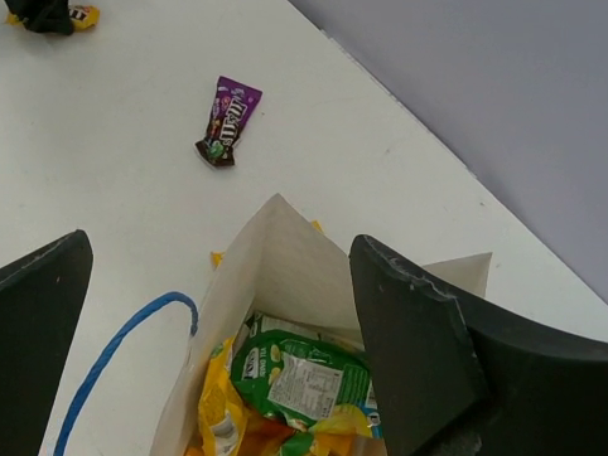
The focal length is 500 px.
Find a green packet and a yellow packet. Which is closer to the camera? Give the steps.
Green packet: pixel (298, 378), depth: about 44.5 cm
Yellow packet: pixel (222, 413), depth: about 37.6 cm
Depths: 37.6 < 44.5
Closer: yellow packet
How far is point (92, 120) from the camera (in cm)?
67.1
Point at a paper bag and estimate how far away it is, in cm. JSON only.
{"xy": [307, 290], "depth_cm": 39.8}
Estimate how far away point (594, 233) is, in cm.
54.1
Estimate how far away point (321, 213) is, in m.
0.610
